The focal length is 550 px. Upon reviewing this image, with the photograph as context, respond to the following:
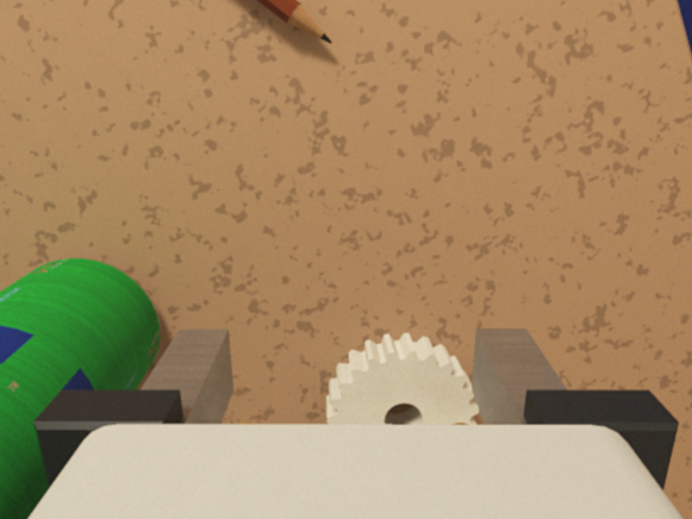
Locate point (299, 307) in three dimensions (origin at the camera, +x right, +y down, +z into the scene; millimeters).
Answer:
(-17, 18, 204)

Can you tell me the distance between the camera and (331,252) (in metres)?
0.20

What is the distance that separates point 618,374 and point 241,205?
16.0 centimetres

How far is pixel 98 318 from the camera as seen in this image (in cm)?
16.0

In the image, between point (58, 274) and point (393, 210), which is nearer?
point (58, 274)

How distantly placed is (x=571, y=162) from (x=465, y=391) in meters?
0.09

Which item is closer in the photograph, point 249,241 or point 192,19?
point 192,19

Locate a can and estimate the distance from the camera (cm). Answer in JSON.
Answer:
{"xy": [23, 371], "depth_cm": 12.5}

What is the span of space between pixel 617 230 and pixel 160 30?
0.17 meters

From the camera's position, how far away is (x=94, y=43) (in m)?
0.17

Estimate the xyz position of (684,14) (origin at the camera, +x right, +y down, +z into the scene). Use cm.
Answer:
(47.8, -34.6, 78.9)

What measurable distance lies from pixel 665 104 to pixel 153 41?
0.17 metres

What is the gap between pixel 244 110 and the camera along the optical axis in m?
0.18

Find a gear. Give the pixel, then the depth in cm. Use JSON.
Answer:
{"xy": [400, 382], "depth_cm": 19.8}

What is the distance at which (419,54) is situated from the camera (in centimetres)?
18.0

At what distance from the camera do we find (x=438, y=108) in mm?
185

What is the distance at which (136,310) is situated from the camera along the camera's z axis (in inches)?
7.16

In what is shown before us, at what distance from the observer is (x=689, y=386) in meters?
0.22
